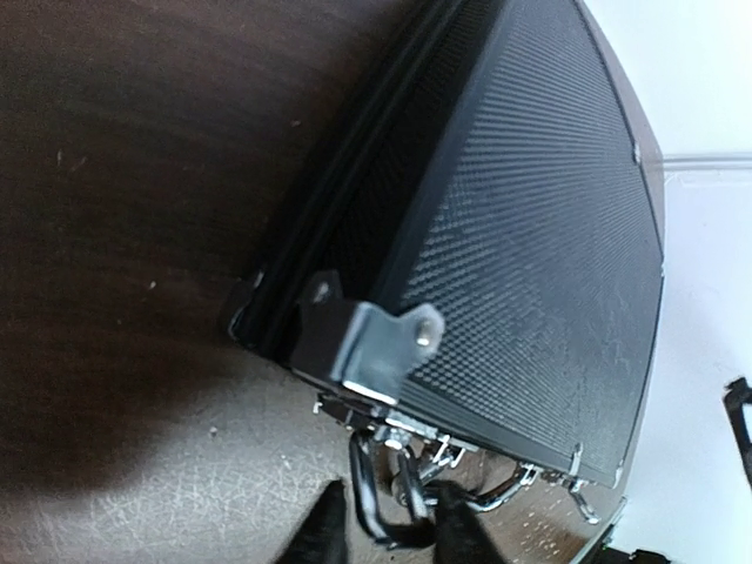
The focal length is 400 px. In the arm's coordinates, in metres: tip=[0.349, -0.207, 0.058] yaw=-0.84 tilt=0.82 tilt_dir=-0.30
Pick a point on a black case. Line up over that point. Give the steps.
Black case: pixel (476, 187)
Spot straight below the gripper: (291, 439)
Error right in the image ≈ 0.013 m
Error up in the image ≈ 0.078 m
Image right, in the arm's axes = (cos(yaw), sin(yaw)) = (cos(-0.84), sin(-0.84)) = (0.667, -0.745)
Image up, in the arm's axes = (-sin(yaw), cos(yaw)) = (0.745, 0.667)
Move = error right × image right + error up × image up = 0.013 × (0.667, -0.745) + 0.078 × (0.745, 0.667) = (0.067, 0.042) m
Target = tip + move = (0.349, -0.207) + (0.067, 0.042) = (0.416, -0.165) m
Distance to move = √(0.067² + 0.042²) = 0.079 m
Lined up already (within 0.02 m)? 0.079 ≥ 0.02, so no
